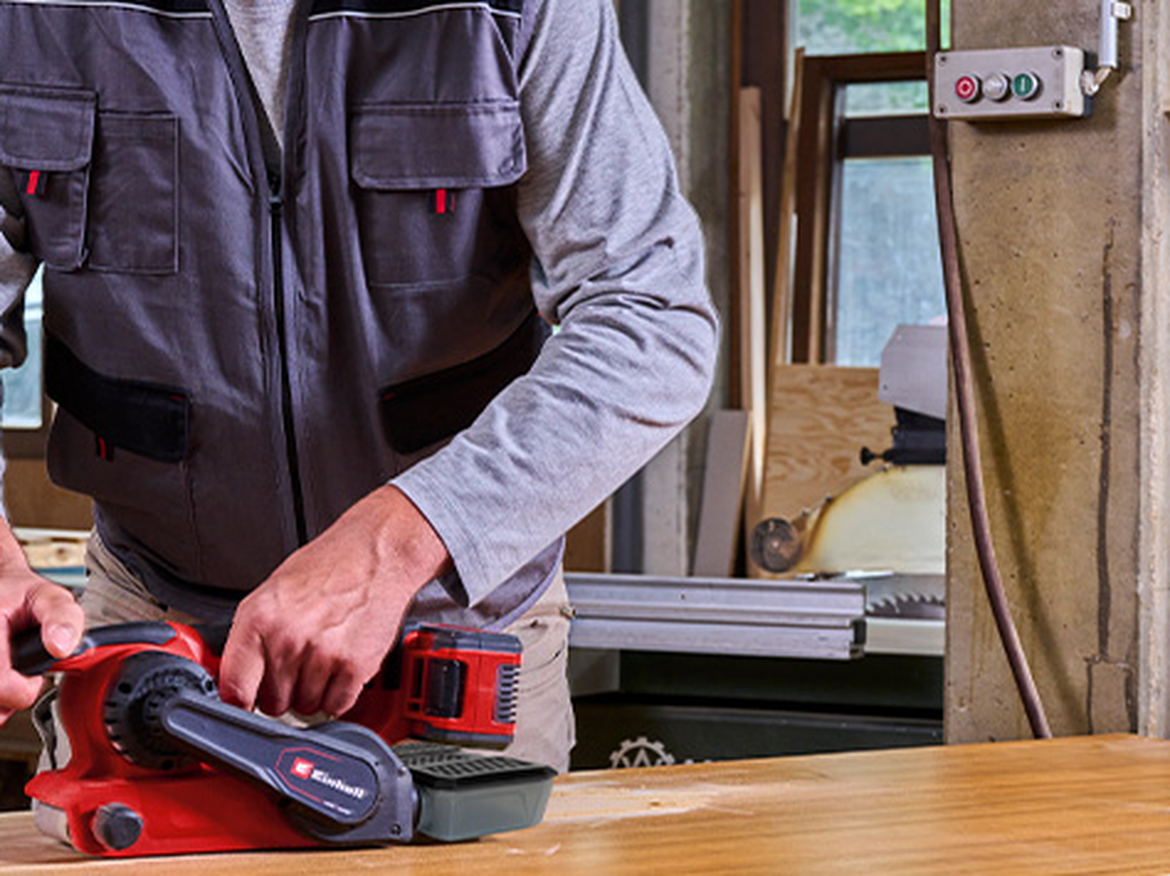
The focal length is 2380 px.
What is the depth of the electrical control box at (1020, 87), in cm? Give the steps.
Edge pixels: (930, 86), (1086, 82)
Physical size: about 15.4 cm
Apparent size = sqrt((1086 - 930)^2 + (86 - 82)^2) = 156 px
Distance from the camera = focal length * physical size / apparent size = 2380 * 15.4 / 156 = 234.9 cm
